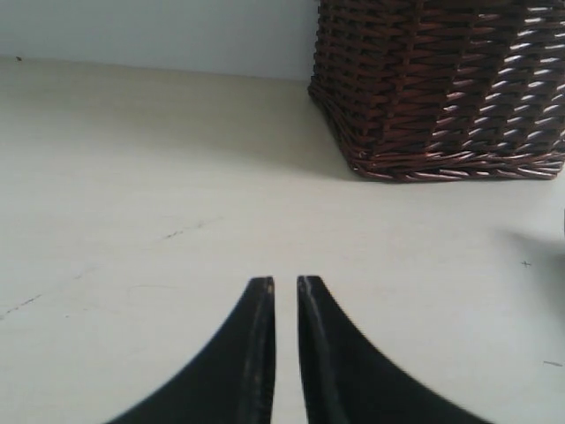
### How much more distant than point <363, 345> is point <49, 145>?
378 mm.

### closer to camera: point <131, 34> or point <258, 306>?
Point <258, 306>.

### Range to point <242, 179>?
452 mm.

